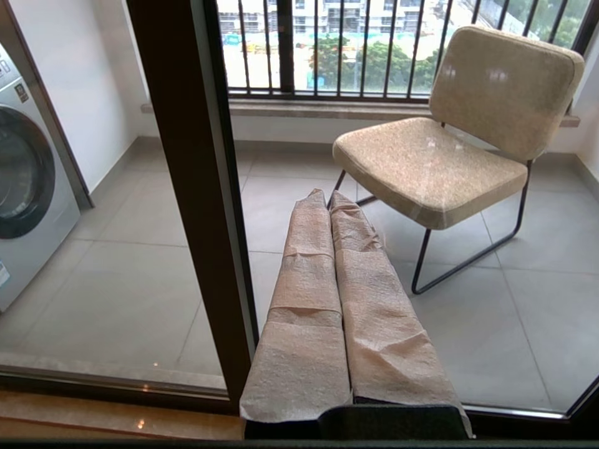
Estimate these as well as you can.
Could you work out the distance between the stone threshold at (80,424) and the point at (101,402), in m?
0.076 m
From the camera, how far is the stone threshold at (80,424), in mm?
1165 mm
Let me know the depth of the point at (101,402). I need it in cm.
121.4 cm
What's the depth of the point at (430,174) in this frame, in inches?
57.1 in
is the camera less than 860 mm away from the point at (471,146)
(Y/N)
N
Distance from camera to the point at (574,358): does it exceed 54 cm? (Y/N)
Y
